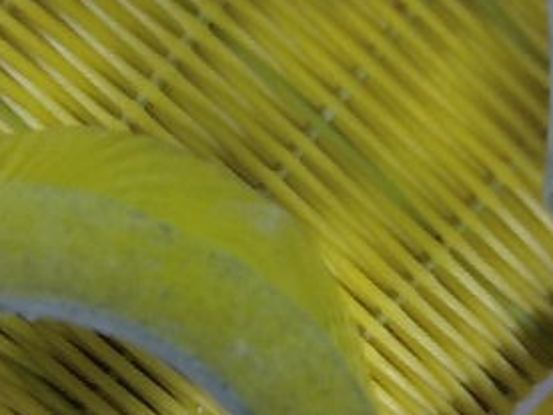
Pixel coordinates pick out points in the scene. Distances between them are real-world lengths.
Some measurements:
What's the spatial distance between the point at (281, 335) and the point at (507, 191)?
103 millimetres

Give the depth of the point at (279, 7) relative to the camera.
200 millimetres

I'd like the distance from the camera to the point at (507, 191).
211 millimetres

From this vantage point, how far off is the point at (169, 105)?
204 millimetres

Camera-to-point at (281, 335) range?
125 millimetres

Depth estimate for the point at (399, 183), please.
211 millimetres

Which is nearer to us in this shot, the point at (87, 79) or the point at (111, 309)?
The point at (111, 309)

